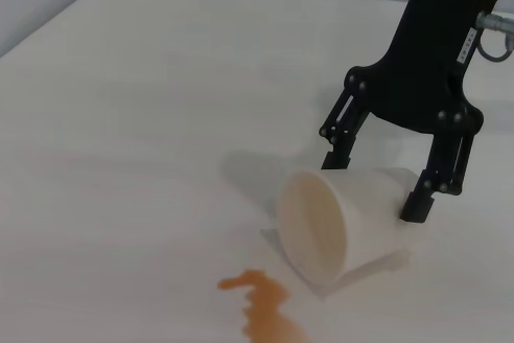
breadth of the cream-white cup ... 6.0 cm
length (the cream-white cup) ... 9.4 cm
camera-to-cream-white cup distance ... 37.2 cm
